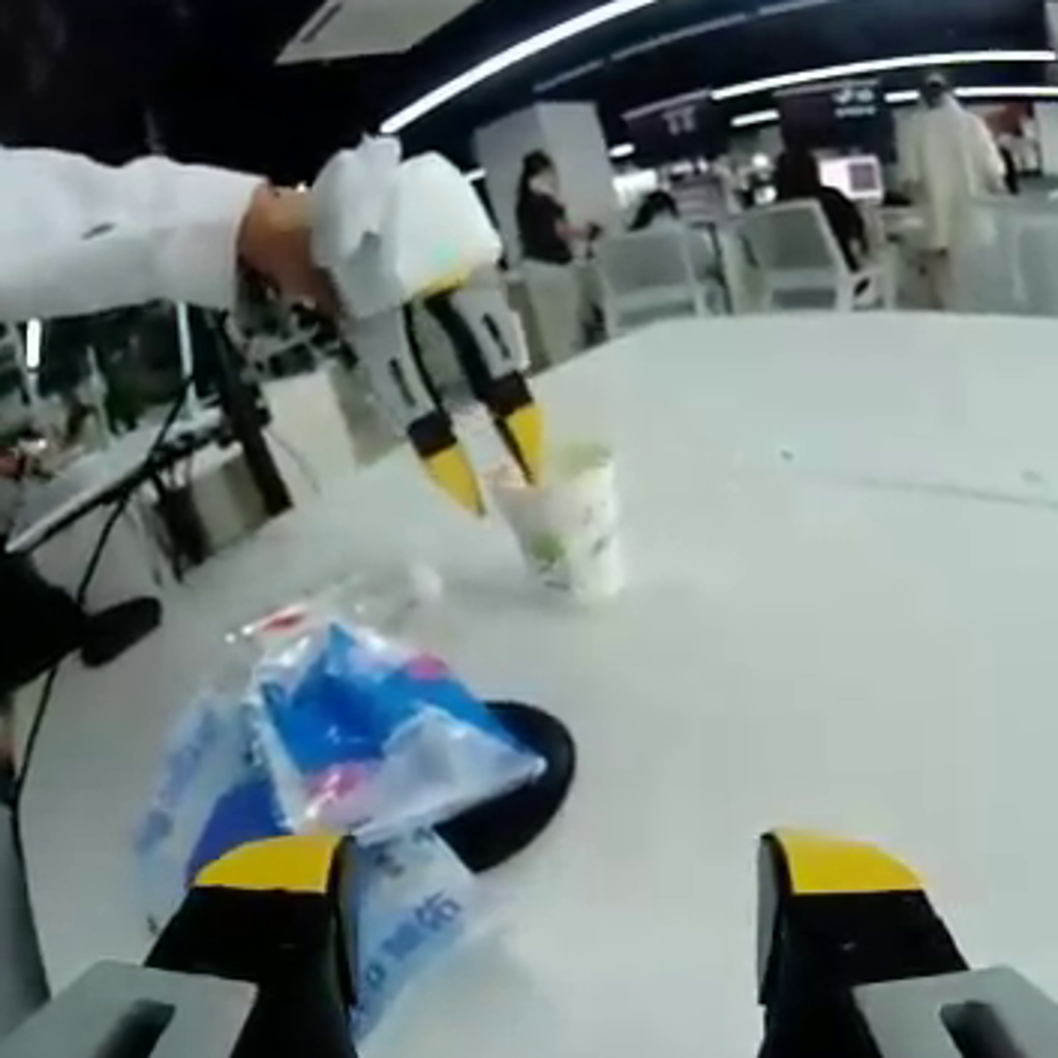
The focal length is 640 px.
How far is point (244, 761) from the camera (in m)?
0.273
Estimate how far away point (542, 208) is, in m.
3.227
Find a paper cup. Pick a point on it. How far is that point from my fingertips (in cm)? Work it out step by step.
Where the fingertips would meet: pixel (593, 812), depth ≈ 12.8 cm
Paper cup: pixel (563, 524), depth ≈ 34.4 cm
Ahead = object depth − fingertip depth = 34.4 − 12.8 = 21.6 cm
Right of the fingertips ≈ 0.1 cm
Down from the fingertips ≈ -7.1 cm
Distance = √(ahead² + right² + down²) = √(21.6² + 0.1² + (-7.1)²) = 22.7 cm
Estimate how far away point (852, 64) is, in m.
3.538
